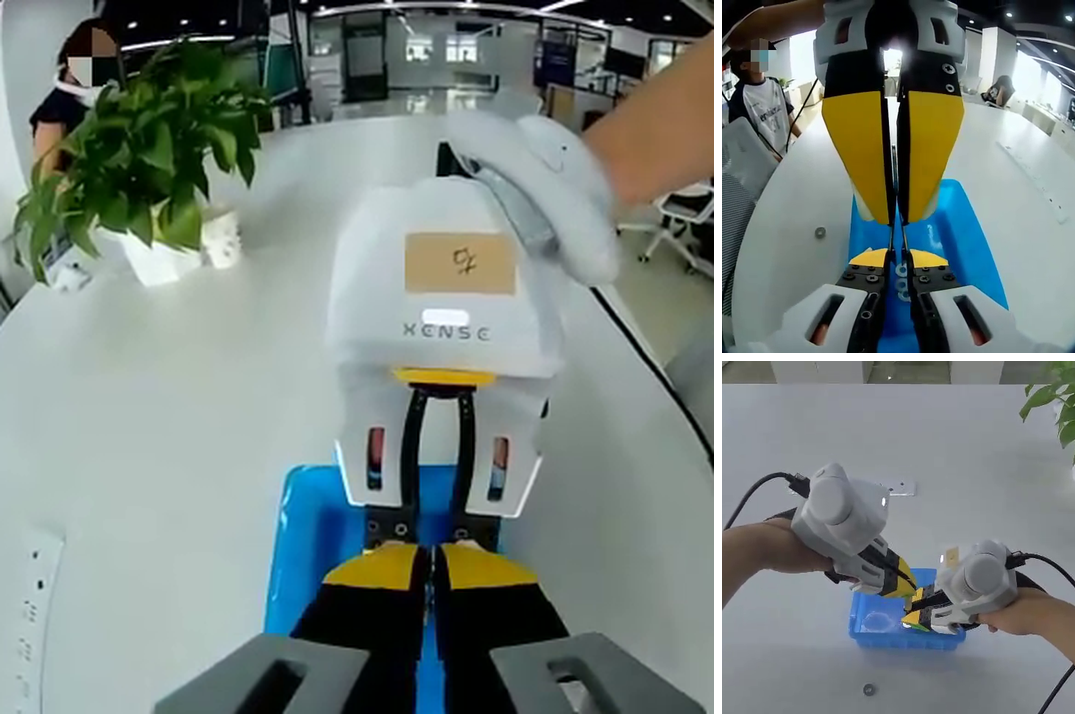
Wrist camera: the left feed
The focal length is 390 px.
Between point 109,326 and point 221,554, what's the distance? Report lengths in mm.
403 millimeters.

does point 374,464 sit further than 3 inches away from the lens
Yes.

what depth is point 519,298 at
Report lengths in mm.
83 millimeters.

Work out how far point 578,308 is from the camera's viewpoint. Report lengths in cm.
37.6 centimeters.

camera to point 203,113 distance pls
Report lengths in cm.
38.2 centimeters.

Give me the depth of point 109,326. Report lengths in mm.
485 millimeters.

